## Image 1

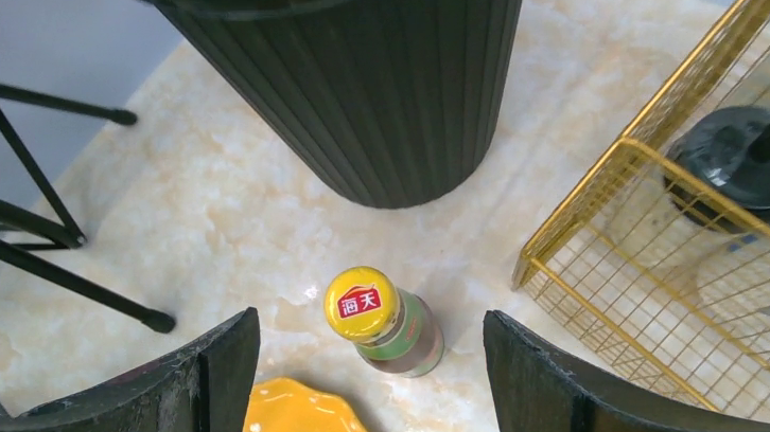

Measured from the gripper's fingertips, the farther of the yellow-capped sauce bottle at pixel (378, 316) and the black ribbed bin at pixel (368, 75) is the black ribbed bin.
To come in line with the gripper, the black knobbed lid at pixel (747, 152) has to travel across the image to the left.
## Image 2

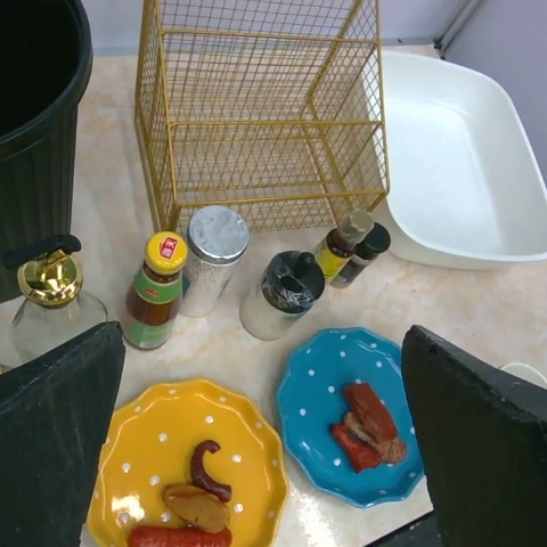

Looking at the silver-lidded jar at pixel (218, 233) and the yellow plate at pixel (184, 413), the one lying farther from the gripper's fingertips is the yellow plate.
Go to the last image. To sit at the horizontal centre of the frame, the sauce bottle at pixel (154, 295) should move right.
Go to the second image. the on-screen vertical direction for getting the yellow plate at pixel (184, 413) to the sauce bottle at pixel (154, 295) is up
